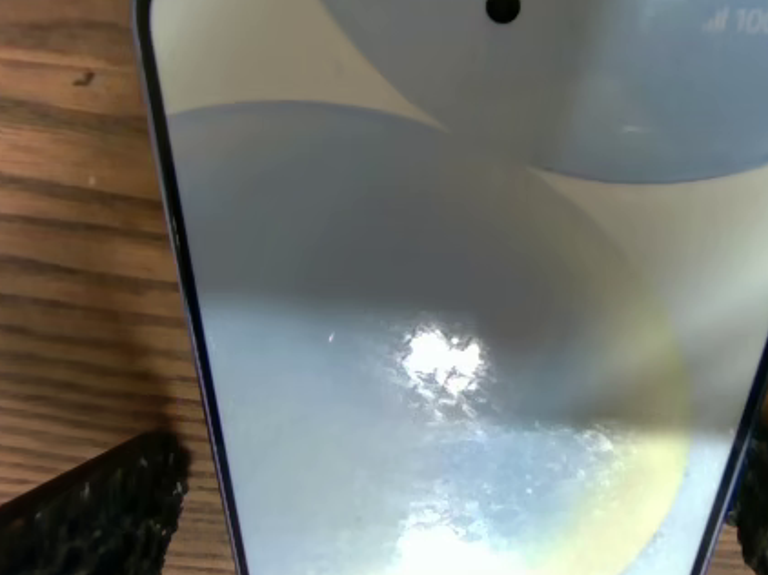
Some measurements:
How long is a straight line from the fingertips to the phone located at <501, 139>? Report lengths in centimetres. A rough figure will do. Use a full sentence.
The gap from the gripper tips to the phone located at <501, 139> is around 5 centimetres.
